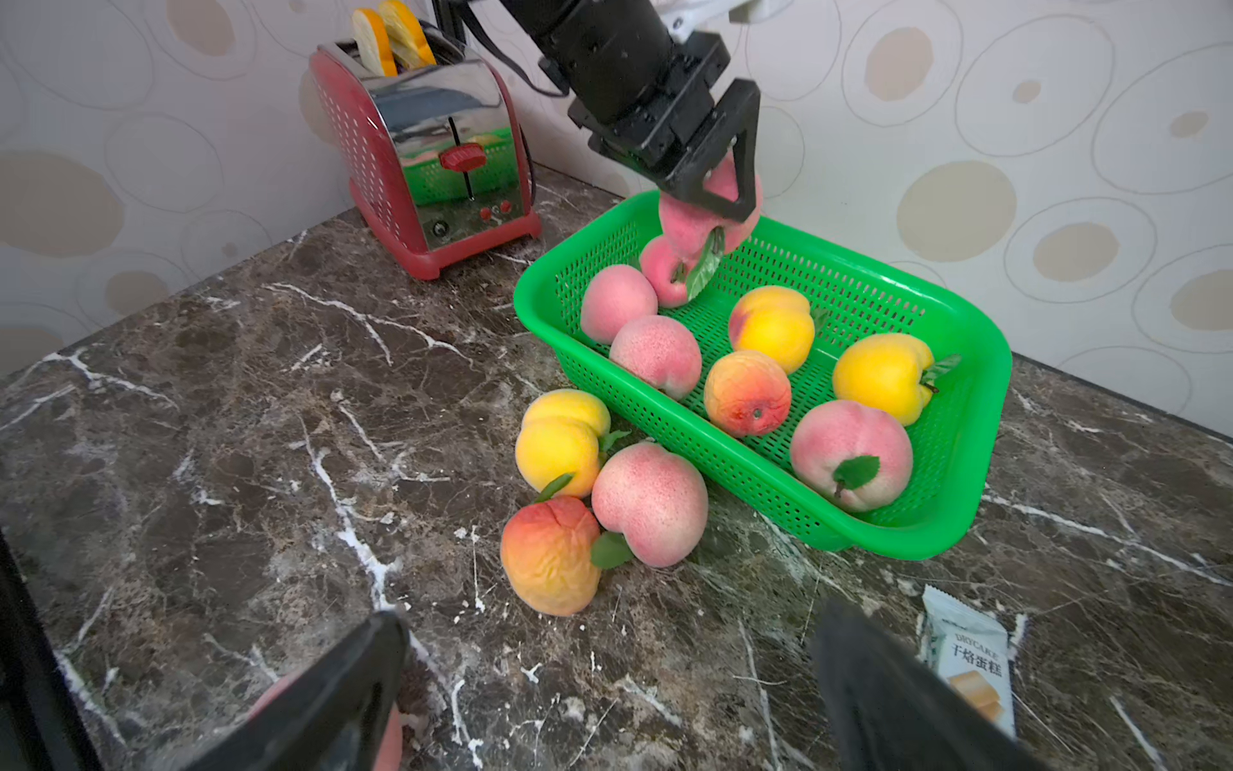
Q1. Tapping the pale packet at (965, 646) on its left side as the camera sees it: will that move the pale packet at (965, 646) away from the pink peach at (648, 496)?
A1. yes

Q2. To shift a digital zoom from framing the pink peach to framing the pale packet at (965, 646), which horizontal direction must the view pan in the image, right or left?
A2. right

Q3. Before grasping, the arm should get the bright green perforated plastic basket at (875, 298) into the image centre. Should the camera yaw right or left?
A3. right

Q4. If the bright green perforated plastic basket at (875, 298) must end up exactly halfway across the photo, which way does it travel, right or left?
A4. left

